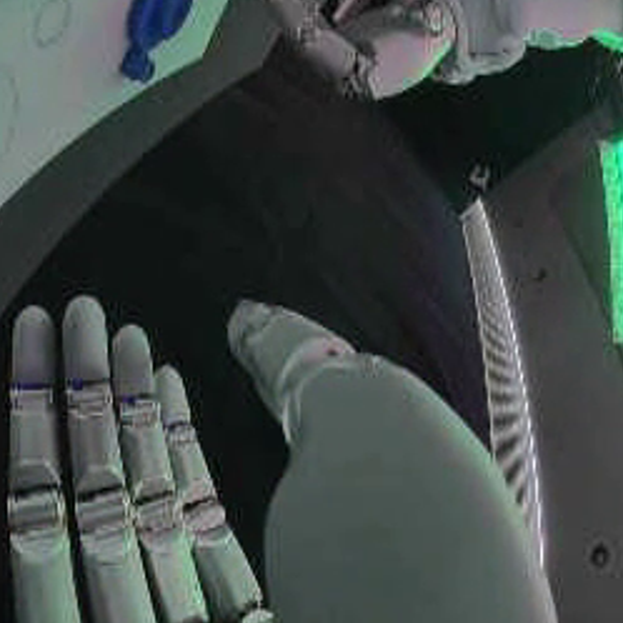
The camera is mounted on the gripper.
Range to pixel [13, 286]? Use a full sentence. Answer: Pixel [13, 286] sits 214 mm from the camera.
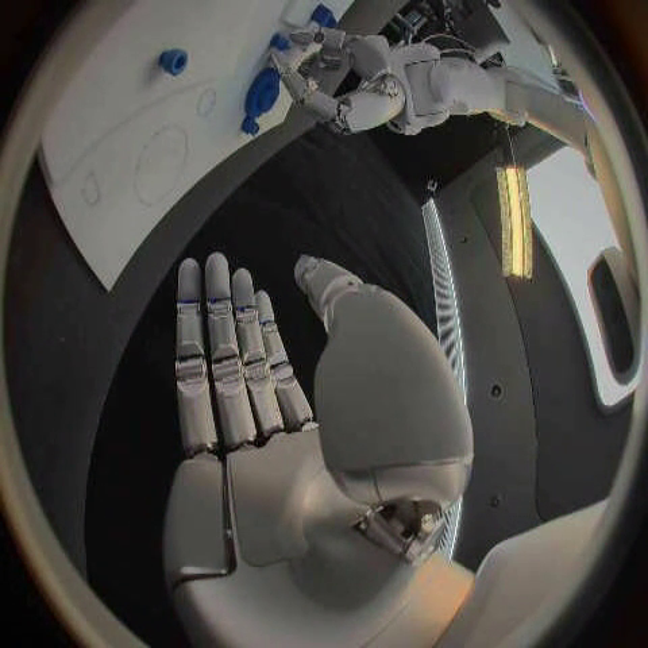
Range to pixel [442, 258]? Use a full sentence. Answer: Pixel [442, 258] sits 1997 mm from the camera.
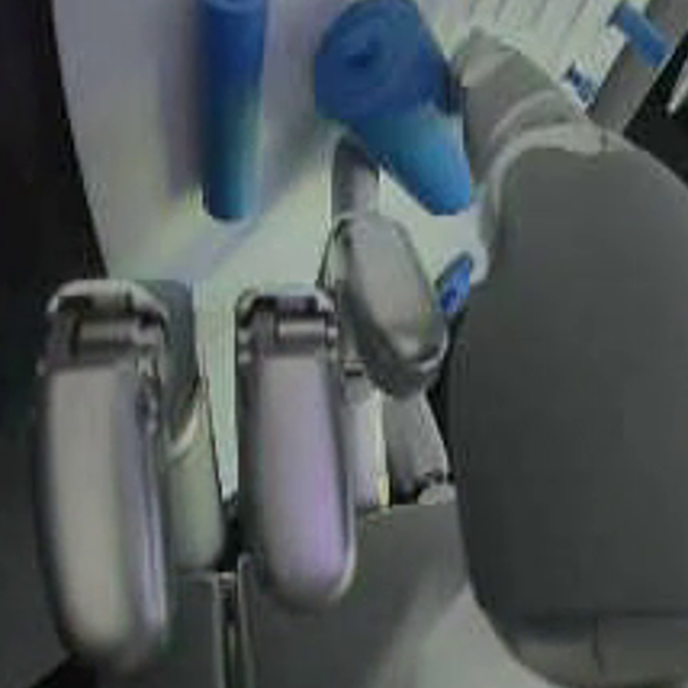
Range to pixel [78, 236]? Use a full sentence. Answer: Pixel [78, 236] sits 107 mm from the camera.
